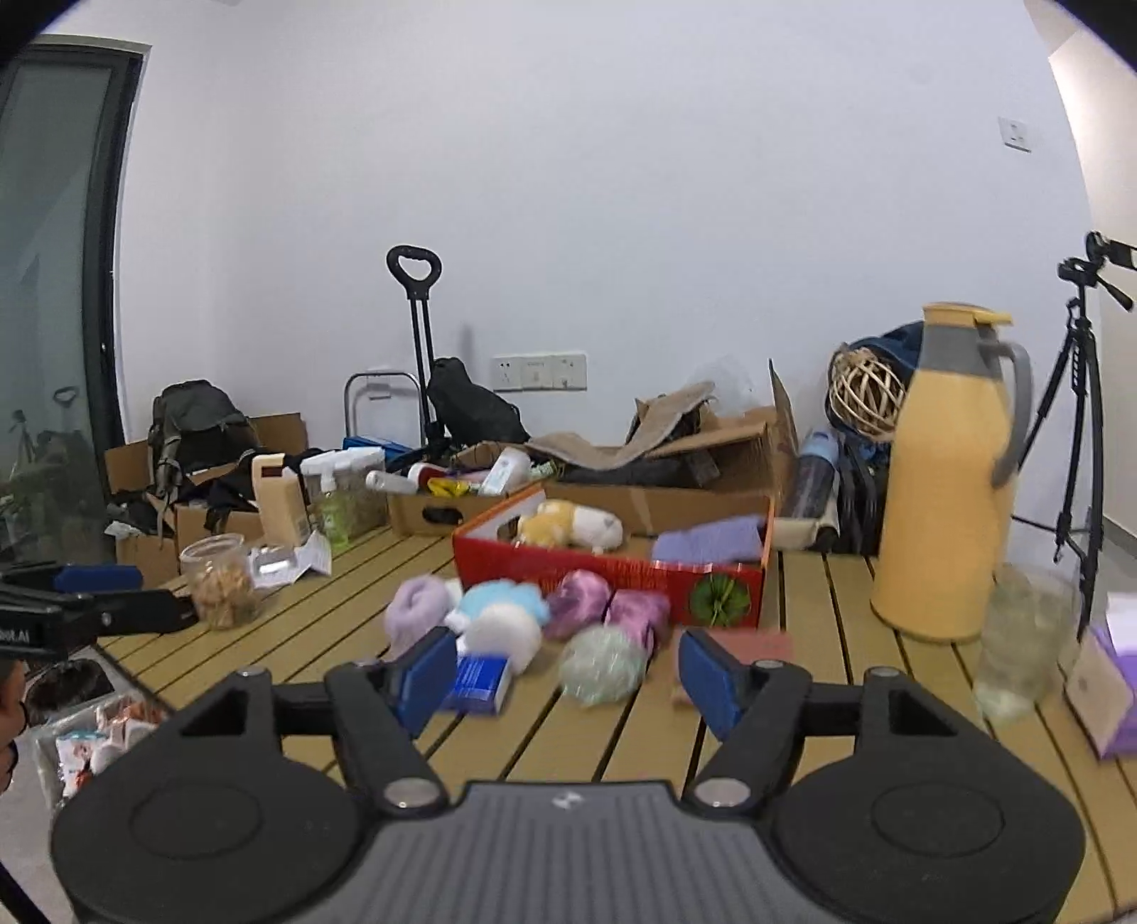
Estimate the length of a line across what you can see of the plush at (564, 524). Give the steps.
Real size: about 13.2 cm
Endpoints: (518, 520), (622, 531)
Apparent size = sqrt((622 - 518)^2 + (531 - 520)^2) = 105 px
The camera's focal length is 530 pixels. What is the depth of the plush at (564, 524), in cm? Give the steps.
Distance = focal length * real size / apparent size = 530 * 13.2 / 105 = 66.6 cm
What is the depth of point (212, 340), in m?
1.63
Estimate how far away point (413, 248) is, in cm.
103.7
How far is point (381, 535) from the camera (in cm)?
79.7
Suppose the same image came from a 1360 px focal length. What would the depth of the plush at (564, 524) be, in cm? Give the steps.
Distance = focal length * real size / apparent size = 1360 * 13.2 / 105 = 171.0 cm
